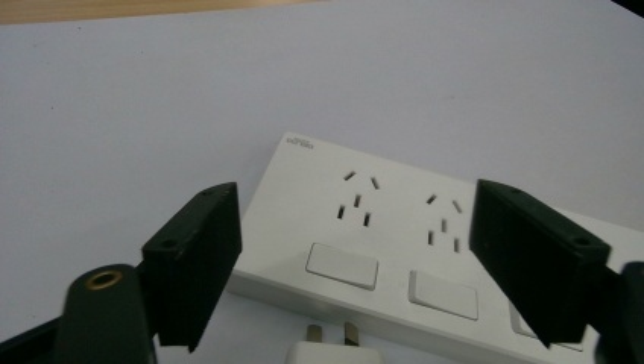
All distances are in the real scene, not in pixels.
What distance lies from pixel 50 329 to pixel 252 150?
155 millimetres

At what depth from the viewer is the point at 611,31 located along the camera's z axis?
41.4 centimetres

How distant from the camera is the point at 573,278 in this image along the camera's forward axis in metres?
0.065

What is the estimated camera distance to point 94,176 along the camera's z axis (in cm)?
17.7

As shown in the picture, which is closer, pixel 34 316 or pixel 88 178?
pixel 34 316

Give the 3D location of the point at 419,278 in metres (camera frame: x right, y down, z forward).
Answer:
(0.041, 0.040, 0.139)

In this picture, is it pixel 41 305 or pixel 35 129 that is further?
pixel 35 129

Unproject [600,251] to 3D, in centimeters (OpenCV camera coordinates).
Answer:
(5.4, 1.3, 6.3)

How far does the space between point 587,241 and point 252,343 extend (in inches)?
4.86

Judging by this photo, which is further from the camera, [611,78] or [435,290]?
[611,78]

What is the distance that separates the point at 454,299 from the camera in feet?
0.448

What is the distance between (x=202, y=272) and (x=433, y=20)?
377 mm

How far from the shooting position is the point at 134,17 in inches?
10.97

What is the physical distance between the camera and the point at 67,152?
18.4 centimetres

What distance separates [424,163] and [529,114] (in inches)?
4.98

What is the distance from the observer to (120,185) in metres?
0.176

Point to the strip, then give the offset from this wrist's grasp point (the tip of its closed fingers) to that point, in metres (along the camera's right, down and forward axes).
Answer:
(395, 243), offset (0.024, 0.021, 0.037)

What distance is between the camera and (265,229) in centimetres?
14.5

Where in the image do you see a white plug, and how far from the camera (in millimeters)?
[327, 349], 113 millimeters
